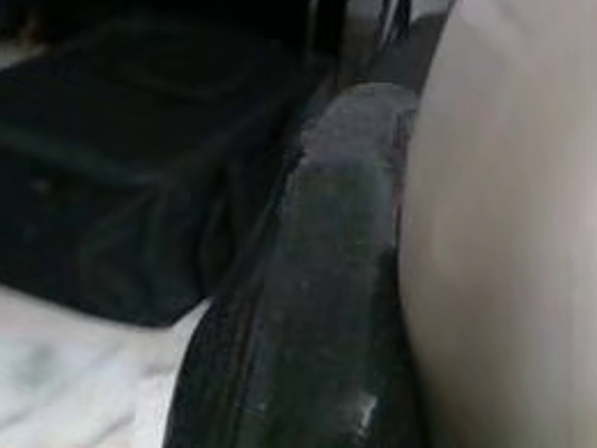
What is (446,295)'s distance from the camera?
59 mm

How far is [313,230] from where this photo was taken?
0.066m

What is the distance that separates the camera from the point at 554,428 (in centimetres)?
5.9

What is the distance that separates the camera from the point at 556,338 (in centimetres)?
5.6

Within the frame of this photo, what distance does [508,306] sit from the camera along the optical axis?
0.186 feet

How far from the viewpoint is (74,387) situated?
3.565 feet

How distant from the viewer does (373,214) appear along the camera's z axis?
66 mm
